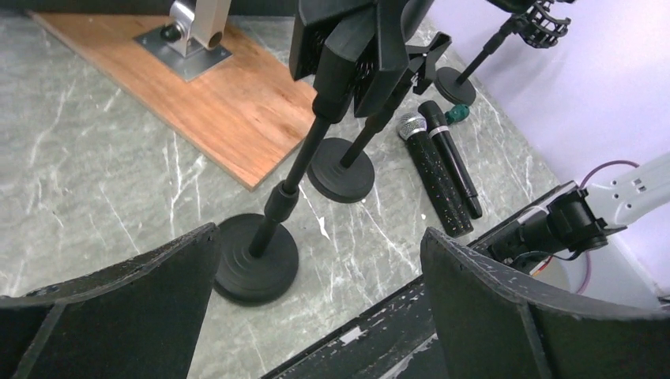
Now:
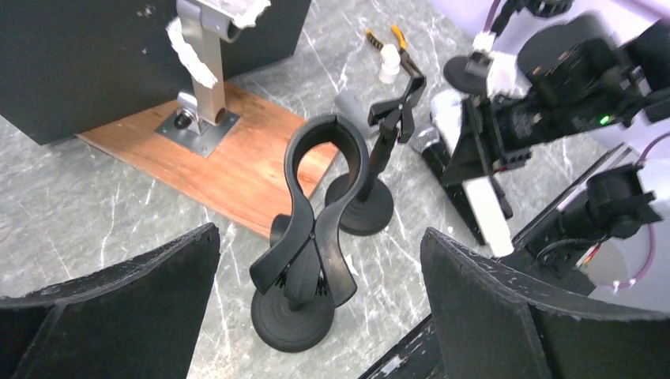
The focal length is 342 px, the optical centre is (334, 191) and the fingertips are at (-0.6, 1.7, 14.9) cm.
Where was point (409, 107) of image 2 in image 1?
[431, 60]
